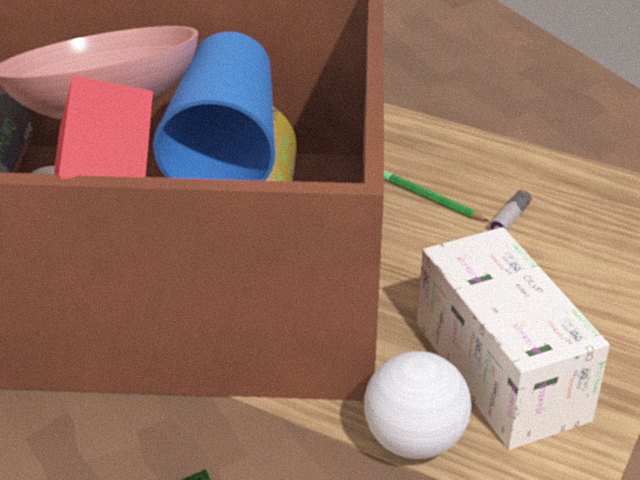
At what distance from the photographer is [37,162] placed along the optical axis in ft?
3.228

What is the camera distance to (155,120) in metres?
0.982

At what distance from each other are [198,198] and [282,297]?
89 mm

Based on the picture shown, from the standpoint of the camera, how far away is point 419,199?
3.116 feet

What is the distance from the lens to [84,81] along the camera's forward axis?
71.4 cm

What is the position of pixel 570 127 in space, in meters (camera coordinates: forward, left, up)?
(1.042, -0.227, 0.102)

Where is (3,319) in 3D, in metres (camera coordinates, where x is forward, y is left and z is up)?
(0.738, 0.203, -0.051)

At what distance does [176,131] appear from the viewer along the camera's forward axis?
81.6 centimetres

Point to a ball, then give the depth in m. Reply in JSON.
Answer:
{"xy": [417, 405], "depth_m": 0.688}

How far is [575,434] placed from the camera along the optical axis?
74.7 cm

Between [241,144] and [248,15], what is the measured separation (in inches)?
5.32

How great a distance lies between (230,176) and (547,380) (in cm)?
26.5

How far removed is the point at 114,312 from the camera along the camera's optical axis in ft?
2.394

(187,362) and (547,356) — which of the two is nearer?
(547,356)

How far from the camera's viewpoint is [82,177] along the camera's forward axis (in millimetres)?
677

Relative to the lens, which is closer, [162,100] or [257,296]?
[257,296]

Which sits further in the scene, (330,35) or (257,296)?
(330,35)

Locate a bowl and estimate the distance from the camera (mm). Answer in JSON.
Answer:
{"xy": [96, 55], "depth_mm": 897}

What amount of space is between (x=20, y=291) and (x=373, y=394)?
0.755 feet
